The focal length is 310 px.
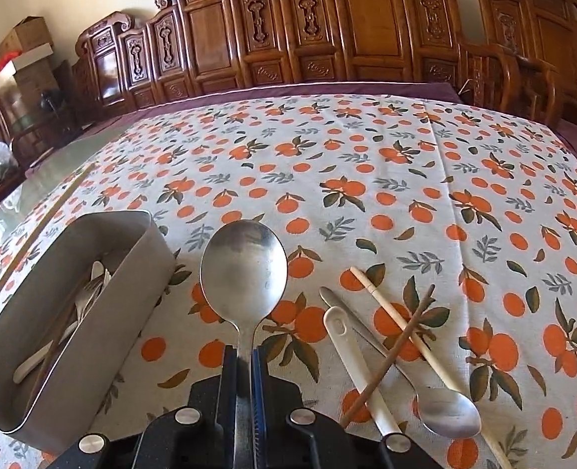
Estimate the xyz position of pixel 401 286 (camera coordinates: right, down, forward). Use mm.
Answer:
(83, 35, 212)

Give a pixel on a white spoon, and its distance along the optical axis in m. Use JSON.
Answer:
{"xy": [350, 344], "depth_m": 0.178}

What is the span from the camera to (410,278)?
0.216 metres

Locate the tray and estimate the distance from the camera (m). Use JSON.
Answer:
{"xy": [116, 304], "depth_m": 0.184}

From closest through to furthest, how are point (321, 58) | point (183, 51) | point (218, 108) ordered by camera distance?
point (218, 108) → point (321, 58) → point (183, 51)

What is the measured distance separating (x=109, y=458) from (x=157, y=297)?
0.631ft

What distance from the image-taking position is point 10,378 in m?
0.169

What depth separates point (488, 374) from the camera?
149mm

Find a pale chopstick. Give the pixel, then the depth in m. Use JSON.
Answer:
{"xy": [410, 329], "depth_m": 0.180}

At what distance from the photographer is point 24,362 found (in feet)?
0.593

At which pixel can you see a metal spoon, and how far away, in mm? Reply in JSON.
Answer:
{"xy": [243, 274], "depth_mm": 145}

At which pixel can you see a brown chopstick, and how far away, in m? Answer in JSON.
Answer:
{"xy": [397, 349], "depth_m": 0.171}

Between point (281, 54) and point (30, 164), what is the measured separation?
57.93 inches

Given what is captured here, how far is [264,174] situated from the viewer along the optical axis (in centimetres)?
35.9

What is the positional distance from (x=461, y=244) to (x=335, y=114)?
1.104ft

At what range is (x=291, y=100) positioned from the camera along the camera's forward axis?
59.0cm

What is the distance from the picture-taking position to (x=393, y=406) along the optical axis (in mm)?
148

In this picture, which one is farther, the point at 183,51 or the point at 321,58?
the point at 183,51

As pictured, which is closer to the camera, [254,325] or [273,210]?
[254,325]

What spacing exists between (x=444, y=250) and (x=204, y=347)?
0.661 ft

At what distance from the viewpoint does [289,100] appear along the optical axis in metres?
0.596

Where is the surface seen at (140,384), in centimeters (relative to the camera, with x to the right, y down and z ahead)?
(-10.0, 10.1, 17.4)
